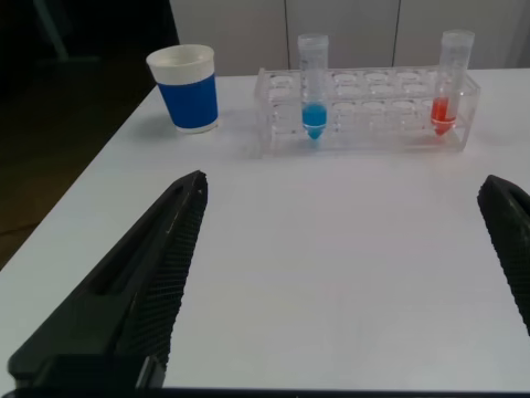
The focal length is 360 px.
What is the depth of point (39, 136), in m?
2.05
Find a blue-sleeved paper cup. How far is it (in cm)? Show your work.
Location: (177, 84)
Opposite edges: (179, 46), (185, 131)
Size in the image = sqrt((185 - 179)^2 + (131 - 46)^2) = 85 px
Physical size ≈ 10.6 cm
Distance from the camera = focal length * physical size / size in the image = 360 * 10.6 / 85 = 44.9 cm
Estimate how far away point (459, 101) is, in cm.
38.7
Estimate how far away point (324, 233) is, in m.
0.32
